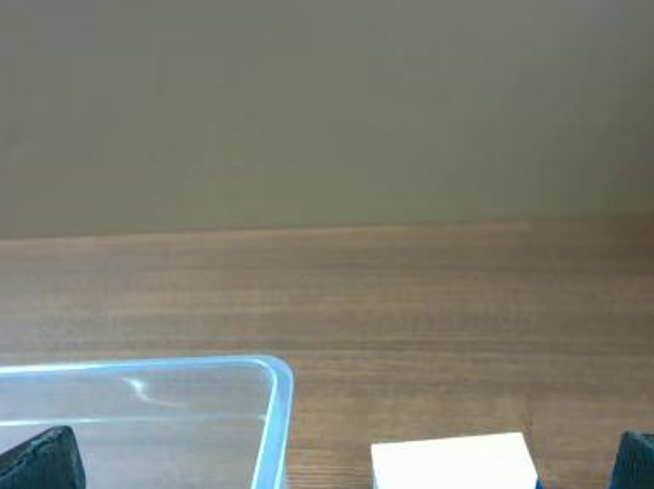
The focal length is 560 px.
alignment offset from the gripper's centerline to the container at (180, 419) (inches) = 4 left and 5 down
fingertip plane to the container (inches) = 6
